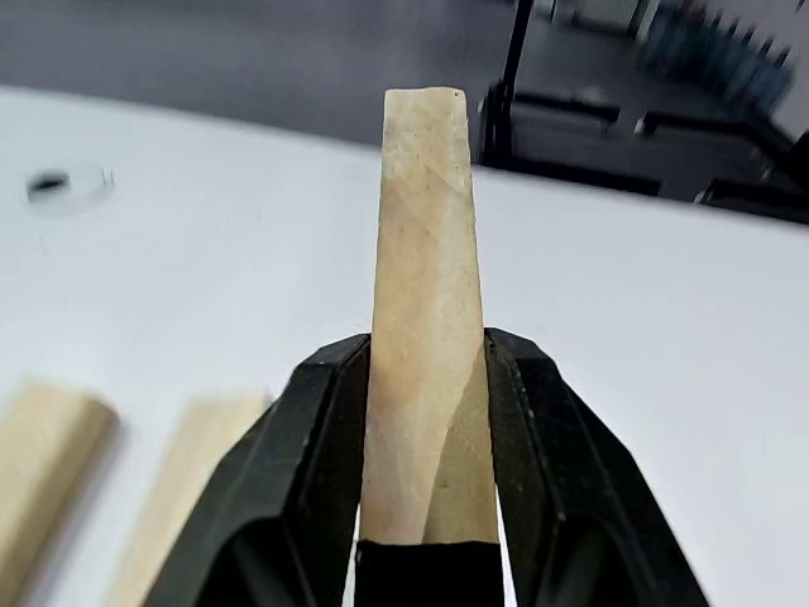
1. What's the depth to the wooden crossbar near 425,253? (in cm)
10.8 cm.
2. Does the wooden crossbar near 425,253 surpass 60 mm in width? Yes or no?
No.
